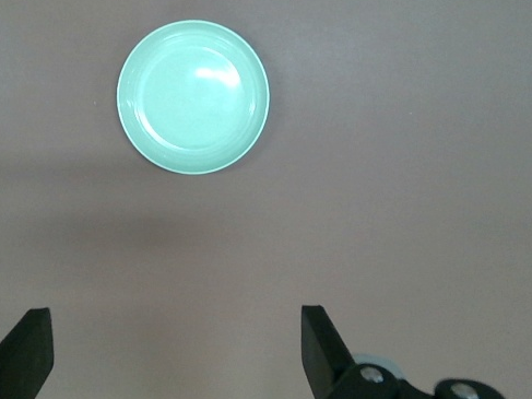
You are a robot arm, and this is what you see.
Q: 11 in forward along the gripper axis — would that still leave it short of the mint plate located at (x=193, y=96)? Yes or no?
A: yes
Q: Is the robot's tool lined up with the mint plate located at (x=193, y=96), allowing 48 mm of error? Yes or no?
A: no
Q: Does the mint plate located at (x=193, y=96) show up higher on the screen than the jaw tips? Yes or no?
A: yes
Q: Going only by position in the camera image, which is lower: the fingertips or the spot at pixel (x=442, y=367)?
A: the spot at pixel (x=442, y=367)
